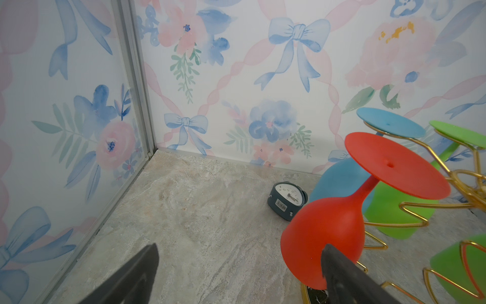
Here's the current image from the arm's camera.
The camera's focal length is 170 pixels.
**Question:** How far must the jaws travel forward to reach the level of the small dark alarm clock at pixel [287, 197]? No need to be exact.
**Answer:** ~28 centimetres

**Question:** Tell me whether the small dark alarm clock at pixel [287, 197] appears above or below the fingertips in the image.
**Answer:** above

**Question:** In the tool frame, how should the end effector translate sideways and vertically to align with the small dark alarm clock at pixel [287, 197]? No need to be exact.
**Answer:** 13 centimetres to the right, 19 centimetres down

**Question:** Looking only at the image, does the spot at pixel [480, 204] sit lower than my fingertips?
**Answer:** no

